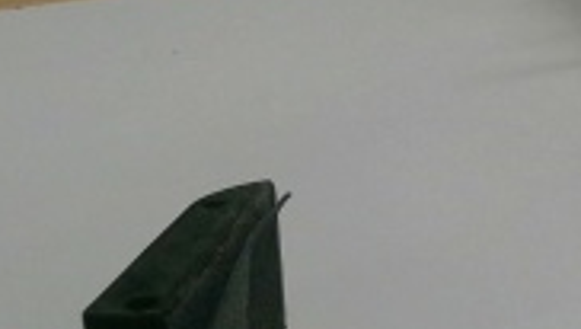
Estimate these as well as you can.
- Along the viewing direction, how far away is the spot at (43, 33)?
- That's 14.8 inches.
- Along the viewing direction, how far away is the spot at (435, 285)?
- That's 9.0 inches.
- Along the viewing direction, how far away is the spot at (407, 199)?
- That's 10.4 inches.
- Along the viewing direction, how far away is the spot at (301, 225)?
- That's 10.1 inches.
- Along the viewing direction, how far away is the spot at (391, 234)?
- That's 9.8 inches.
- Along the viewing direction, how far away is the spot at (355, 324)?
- That's 8.5 inches.
